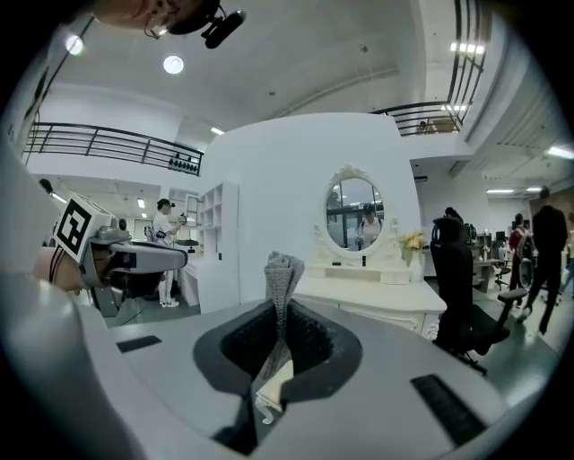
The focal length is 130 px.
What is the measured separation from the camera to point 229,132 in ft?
7.85

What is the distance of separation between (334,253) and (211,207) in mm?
1921

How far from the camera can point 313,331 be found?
70 mm

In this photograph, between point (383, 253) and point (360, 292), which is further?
point (383, 253)

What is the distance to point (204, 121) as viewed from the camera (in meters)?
3.45

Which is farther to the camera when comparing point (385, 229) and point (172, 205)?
point (172, 205)

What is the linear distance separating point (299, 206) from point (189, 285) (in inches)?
80.04

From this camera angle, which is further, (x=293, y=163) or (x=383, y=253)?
(x=293, y=163)

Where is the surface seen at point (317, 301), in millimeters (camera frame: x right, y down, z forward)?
(178, 371, 670)

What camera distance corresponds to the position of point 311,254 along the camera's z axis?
3.841ft

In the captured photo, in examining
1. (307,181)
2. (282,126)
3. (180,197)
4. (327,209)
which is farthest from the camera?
(180,197)

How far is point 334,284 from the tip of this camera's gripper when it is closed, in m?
0.82

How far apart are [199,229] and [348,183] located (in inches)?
96.59

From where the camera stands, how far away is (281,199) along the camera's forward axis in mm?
1414

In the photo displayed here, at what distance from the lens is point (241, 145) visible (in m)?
1.99

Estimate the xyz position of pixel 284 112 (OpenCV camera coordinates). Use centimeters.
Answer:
(0.4, -454.0, 417.8)

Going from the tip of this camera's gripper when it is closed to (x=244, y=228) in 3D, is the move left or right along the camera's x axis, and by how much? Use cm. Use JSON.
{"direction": "left", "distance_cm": 54.0}

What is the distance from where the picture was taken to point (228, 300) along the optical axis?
1.70 m

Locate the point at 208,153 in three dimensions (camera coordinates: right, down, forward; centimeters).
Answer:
(-197.8, -205.2, 296.2)

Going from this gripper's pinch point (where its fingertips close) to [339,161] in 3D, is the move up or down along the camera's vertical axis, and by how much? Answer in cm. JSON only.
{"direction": "up", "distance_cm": 65.8}

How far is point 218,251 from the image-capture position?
2.22 meters

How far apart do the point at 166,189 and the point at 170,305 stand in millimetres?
2536

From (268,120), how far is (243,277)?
2288mm

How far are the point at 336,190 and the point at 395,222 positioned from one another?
51.8 centimetres

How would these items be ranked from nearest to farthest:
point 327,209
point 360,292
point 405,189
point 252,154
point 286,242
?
point 360,292 → point 405,189 → point 327,209 → point 286,242 → point 252,154

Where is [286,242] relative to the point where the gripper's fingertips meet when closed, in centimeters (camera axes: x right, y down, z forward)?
(2.6, 4.7, 124.0)

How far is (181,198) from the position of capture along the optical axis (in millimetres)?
2982
